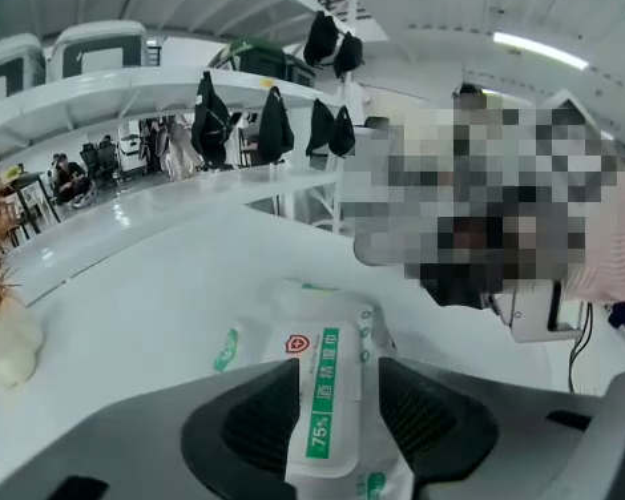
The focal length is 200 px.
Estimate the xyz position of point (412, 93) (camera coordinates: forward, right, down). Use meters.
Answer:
(3.151, 1.882, -3.159)

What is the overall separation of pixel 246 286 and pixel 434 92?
4.83 meters

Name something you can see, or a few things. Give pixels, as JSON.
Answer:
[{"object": "pack", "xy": [323, 384]}]

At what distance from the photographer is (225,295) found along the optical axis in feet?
0.74

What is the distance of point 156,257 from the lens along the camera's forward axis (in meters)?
0.30

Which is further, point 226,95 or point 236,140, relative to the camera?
point 236,140

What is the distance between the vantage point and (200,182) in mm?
920

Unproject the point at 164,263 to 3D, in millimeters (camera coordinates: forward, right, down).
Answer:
(286, -236, 19)

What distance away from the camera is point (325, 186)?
138.6 cm

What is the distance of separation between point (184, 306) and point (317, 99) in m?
0.96

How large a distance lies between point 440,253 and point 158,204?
81.7 centimetres

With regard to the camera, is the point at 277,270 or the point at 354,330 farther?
the point at 277,270

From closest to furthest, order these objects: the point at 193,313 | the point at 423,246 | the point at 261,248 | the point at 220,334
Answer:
1. the point at 423,246
2. the point at 220,334
3. the point at 193,313
4. the point at 261,248

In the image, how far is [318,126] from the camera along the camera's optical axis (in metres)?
0.82

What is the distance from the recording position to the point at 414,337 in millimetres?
152

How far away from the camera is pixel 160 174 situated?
12.736ft

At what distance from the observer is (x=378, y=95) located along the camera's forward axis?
329.9 centimetres

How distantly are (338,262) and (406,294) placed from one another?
0.349ft
